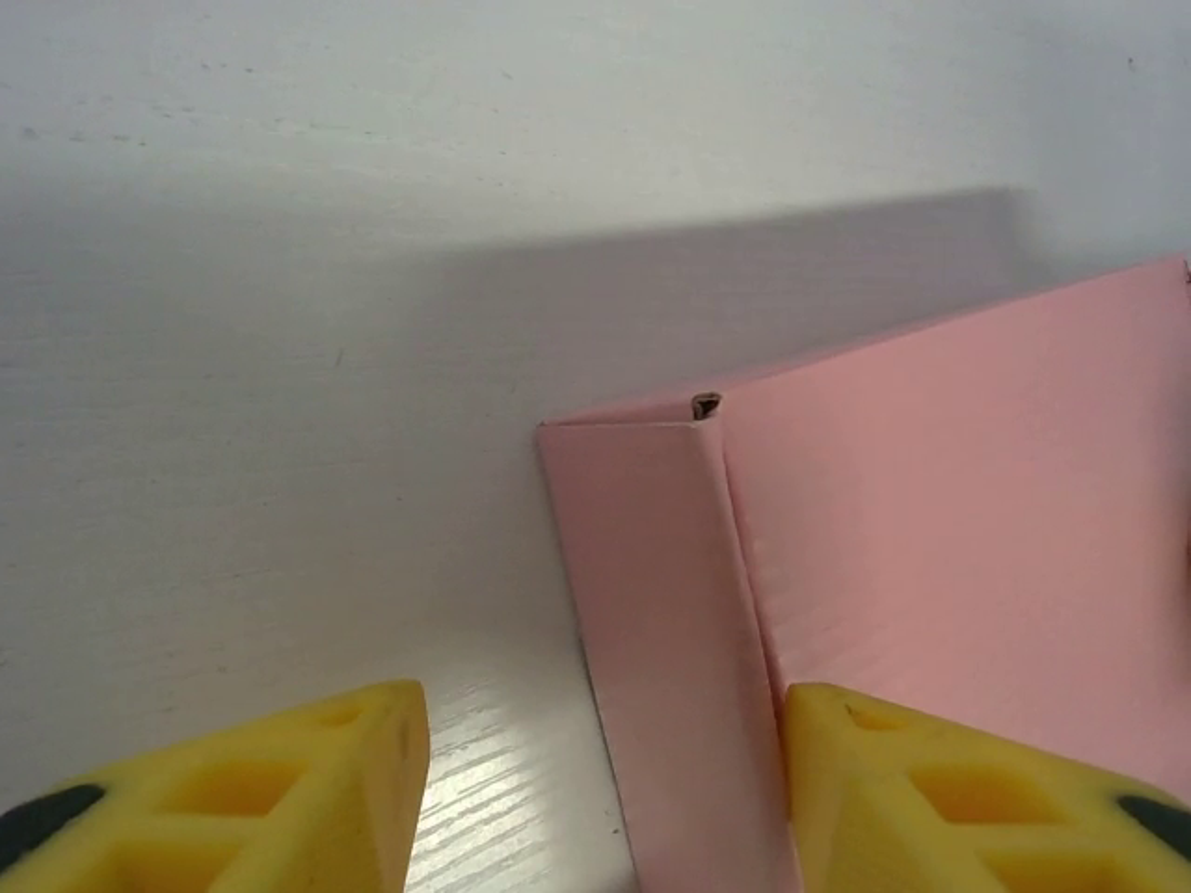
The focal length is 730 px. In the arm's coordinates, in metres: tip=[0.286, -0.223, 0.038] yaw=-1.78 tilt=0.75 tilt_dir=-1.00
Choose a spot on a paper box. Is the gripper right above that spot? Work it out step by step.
Paper box: pixel (927, 519)
Spot straight below the gripper: (516, 674)
Error right in the picture ≈ 0.044 m
Error up in the picture ≈ 0.024 m
Picture right, in the arm's axes = (cos(yaw), sin(yaw)) = (cos(-1.78), sin(-1.78)) = (-0.208, -0.978)
Picture up, in the arm's axes = (-sin(yaw), cos(yaw)) = (0.978, -0.208)
Move = error right · picture right + error up · picture up = 0.044 · (-0.208, -0.978) + 0.024 · (0.978, -0.208) = (0.014, -0.048) m
New position = tip + move = (0.286, -0.223) + (0.014, -0.048) = (0.300, -0.271) m
Length of the move = √(0.014² + (-0.048)²) = 0.050 m
Lined up (within 0.02 m)? 0.050 ≥ 0.02, so no
